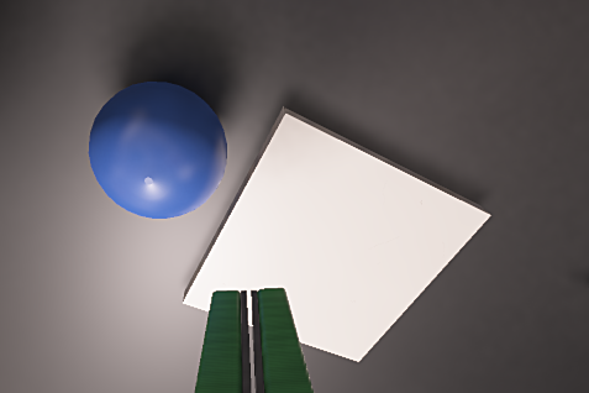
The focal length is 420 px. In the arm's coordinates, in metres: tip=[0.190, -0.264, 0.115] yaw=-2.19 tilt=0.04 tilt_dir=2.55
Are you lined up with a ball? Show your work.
Ball: at (157, 150)
Where the gripper would land: (245, 216)
Offset right in the picture ≈ -0.021 m
Offset up in the picture ≈ 0.039 m
Picture right, in the arm's axes = (cos(yaw), sin(yaw)) = (cos(-2.19), sin(-2.19)) = (-0.580, -0.814)
Picture up, in the arm's axes = (-sin(yaw), cos(yaw)) = (0.814, -0.580)
Move = offset right × picture right + offset up × picture up = -0.021 × (-0.580, -0.814) + 0.039 × (0.814, -0.580) = (0.044, -0.006) m
Target = tip + move = (0.190, -0.264) + (0.044, -0.006) = (0.234, -0.270) m
Length of the move = √(0.044² + (-0.006)²) = 0.044 m
Lined up (within 0.02 m)? 0.044 ≥ 0.02, so no
